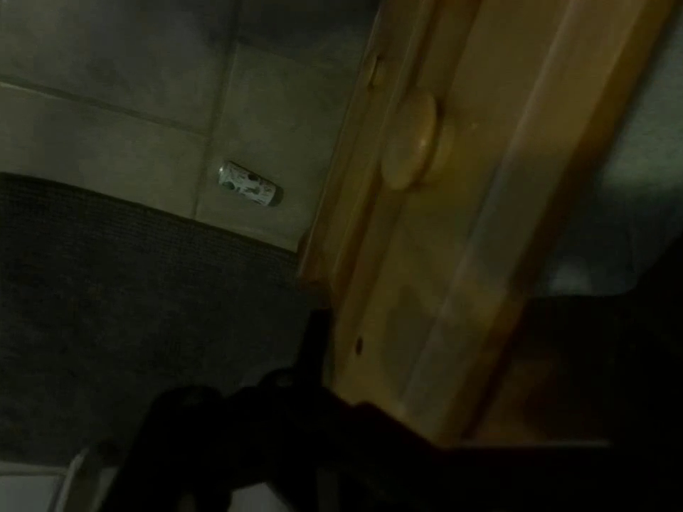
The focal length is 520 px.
pixel 122,355 vs the tiled floor @ 98,136 farther - Pixel 122,355.
pixel 48,464 ↔ the tiled floor @ 98,136 distance - 28 inches.
lens-to-pixel 133,145 distance - 35 inches.
estimated 3D distance, pixel 189,139 to pixel 112,129 - 5 inches.
